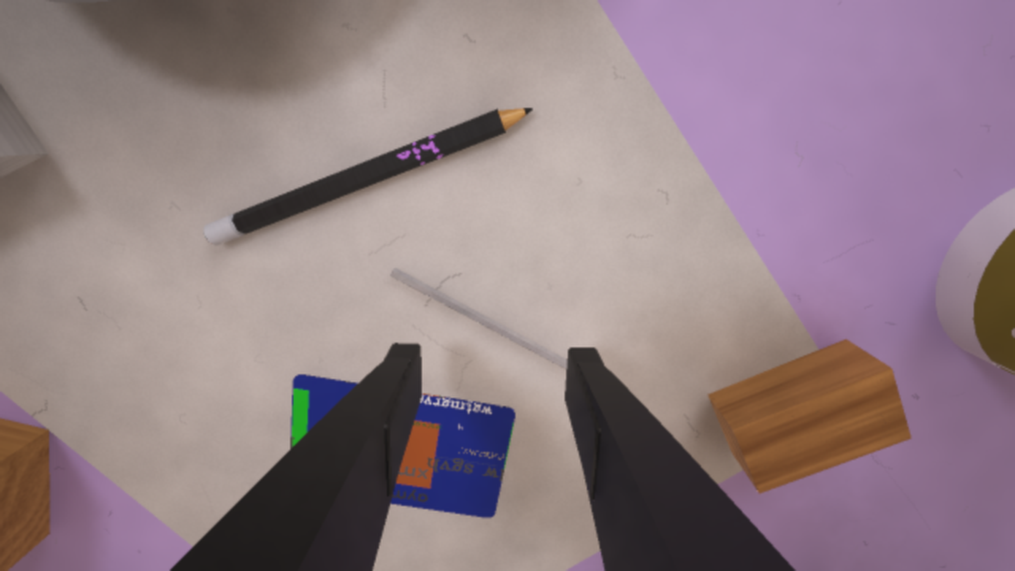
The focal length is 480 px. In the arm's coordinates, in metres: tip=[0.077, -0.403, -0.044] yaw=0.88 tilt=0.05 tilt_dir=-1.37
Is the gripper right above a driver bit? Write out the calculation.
Driver bit: pixel (478, 318)
Where the gripper would land: (497, 332)
Gap right in the image ≈ -0.007 m
Gap up in the image ≈ 0.006 m
Image right, in the arm's axes = (cos(yaw), sin(yaw)) = (cos(0.88), sin(0.88)) = (0.637, 0.771)
Image up, in the arm's axes = (-sin(yaw), cos(yaw)) = (-0.771, 0.637)
Move = gap right × image right + gap up × image up = -0.007 × (0.637, 0.771) + 0.006 × (-0.771, 0.637) = (-0.009, -0.002) m
New position = tip + move = (0.077, -0.403) + (-0.009, -0.002) = (0.068, -0.405) m
Distance to move = √((-0.009)² + (-0.002)²) = 0.009 m
Lined up (within 0.02 m)? 0.009 < 0.02, so yes
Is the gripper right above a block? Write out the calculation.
Block: pixel (811, 414)
Where the gripper would land: (497, 332)
Gap right in the image ≈ 0.106 m
Gap up in the image ≈ -0.017 m
Image right, in the arm's axes = (cos(yaw), sin(yaw)) = (cos(0.88), sin(0.88)) = (0.637, 0.771)
Image up, in the arm's axes = (-sin(yaw), cos(yaw)) = (-0.771, 0.637)
Move = gap right × image right + gap up × image up = 0.106 × (0.637, 0.771) + (-0.017) × (-0.771, 0.637) = (0.081, 0.071) m
New position = tip + move = (0.077, -0.403) + (0.081, 0.071) = (0.158, -0.332) m
Distance to move = √(0.081² + 0.071²) = 0.108 m
Lined up (within 0.02 m)? 0.108 ≥ 0.02, so no
